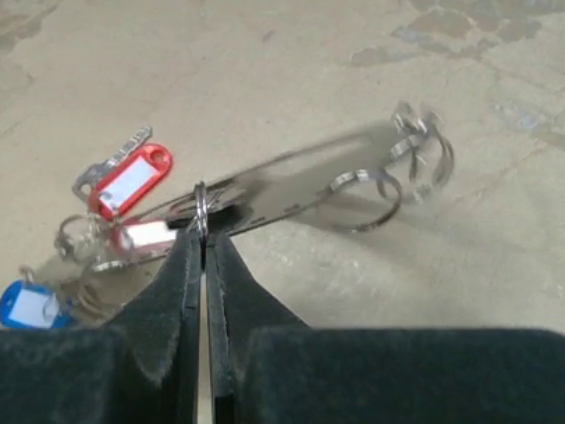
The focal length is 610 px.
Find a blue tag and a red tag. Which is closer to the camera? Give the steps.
Blue tag: pixel (27, 309), depth: about 26.7 cm
Red tag: pixel (146, 166), depth: about 30.7 cm
Comparison: 26.7 < 30.7
Closer to the camera: blue tag
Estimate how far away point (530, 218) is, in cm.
23.4
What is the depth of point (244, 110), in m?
0.314
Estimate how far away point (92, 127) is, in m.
0.342
